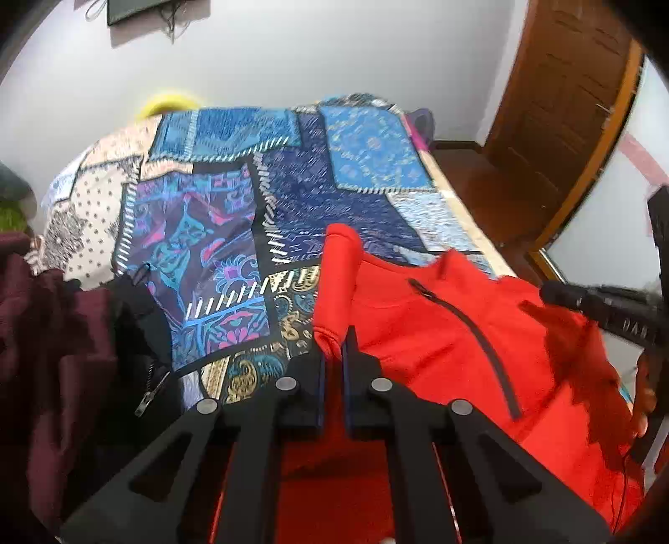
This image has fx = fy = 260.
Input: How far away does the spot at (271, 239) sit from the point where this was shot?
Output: 224 mm
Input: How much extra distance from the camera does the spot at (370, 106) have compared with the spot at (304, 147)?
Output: 93 mm
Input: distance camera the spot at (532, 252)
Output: 1013 mm
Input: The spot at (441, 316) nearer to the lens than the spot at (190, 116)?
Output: yes
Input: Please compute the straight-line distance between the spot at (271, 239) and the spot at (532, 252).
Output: 1313 mm
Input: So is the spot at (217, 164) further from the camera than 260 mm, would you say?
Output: yes
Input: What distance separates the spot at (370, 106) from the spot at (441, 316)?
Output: 480 mm
